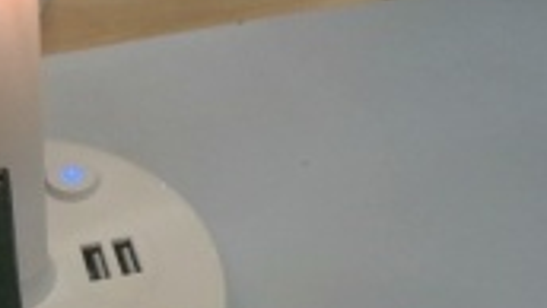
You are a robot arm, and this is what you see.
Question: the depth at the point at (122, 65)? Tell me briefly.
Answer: Measured from the camera, the point at (122, 65) is 0.307 meters away.

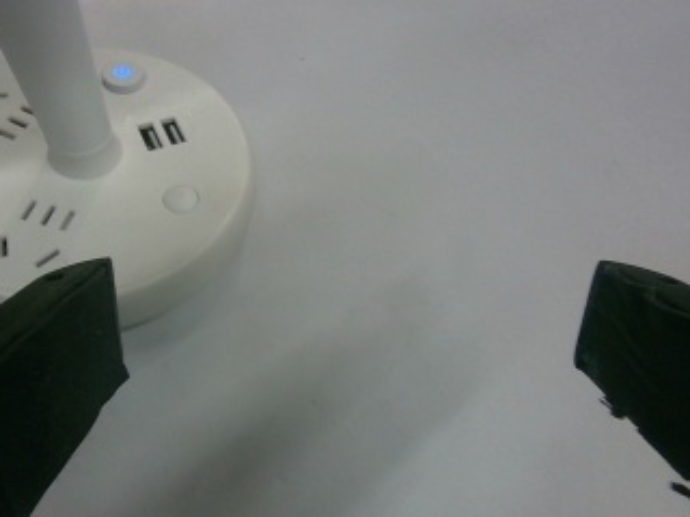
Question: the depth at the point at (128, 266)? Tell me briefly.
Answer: Measured from the camera, the point at (128, 266) is 0.141 meters away.

